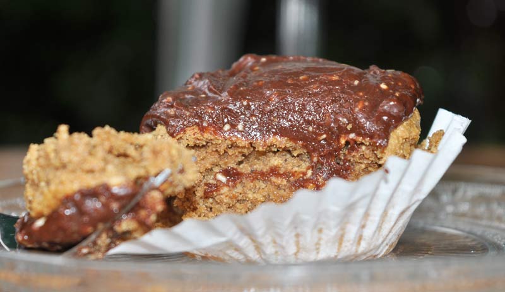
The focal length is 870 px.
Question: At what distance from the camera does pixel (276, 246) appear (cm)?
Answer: Approximately 19.1 cm.

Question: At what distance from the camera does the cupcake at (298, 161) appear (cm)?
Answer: Approximately 20.2 cm.

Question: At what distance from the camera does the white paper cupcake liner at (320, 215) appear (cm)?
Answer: Approximately 18.3 cm.

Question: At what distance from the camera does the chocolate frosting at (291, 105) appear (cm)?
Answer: Approximately 20.0 cm.

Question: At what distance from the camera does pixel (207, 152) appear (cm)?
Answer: Approximately 20.3 cm.

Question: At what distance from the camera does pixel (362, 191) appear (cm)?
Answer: Approximately 18.1 cm.

